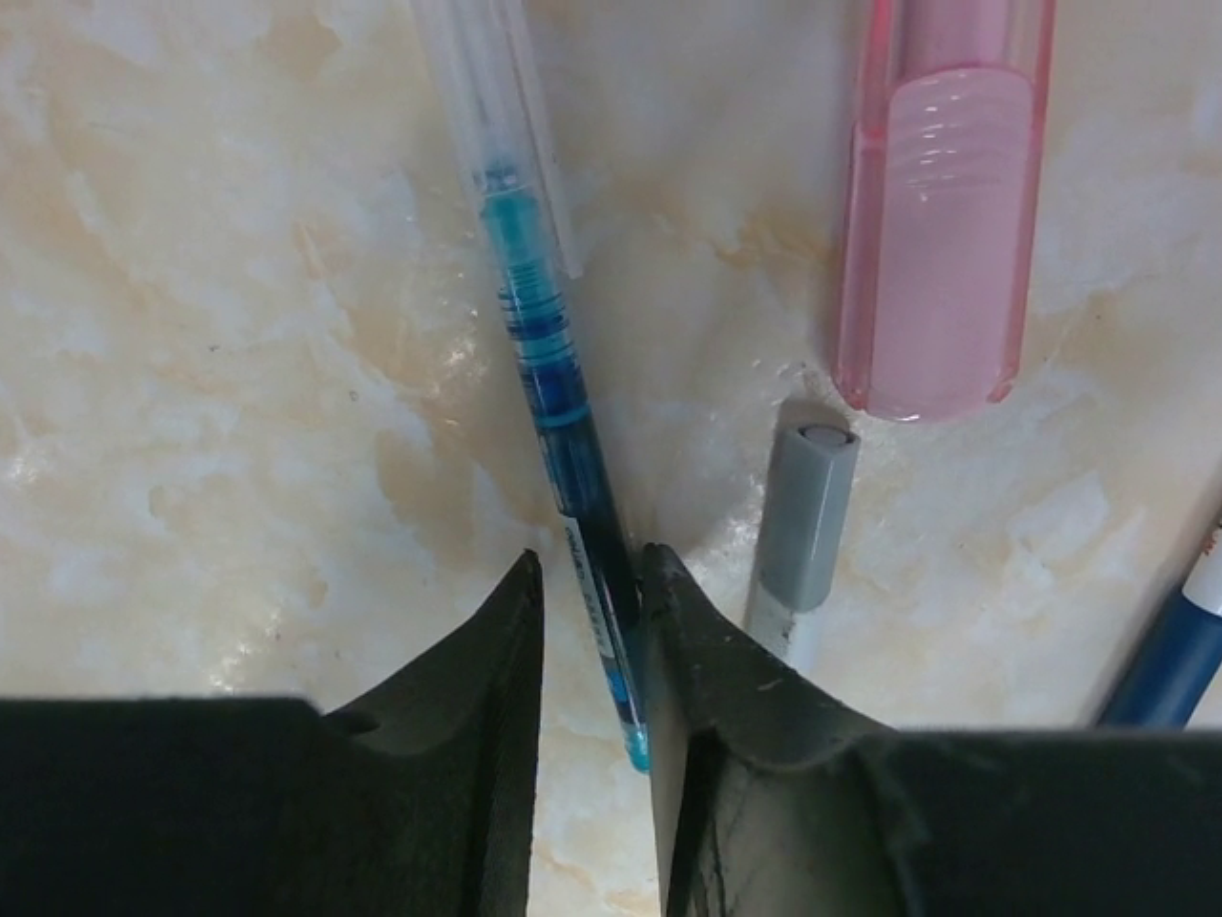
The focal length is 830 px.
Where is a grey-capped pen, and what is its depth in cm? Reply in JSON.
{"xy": [806, 507], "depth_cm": 13.6}
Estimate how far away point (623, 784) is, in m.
0.17
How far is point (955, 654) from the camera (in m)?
0.16
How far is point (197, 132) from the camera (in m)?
0.12
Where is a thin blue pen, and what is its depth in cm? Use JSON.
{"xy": [539, 327], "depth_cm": 12.8}
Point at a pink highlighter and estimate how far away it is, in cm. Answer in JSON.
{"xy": [940, 230], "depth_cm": 11.3}
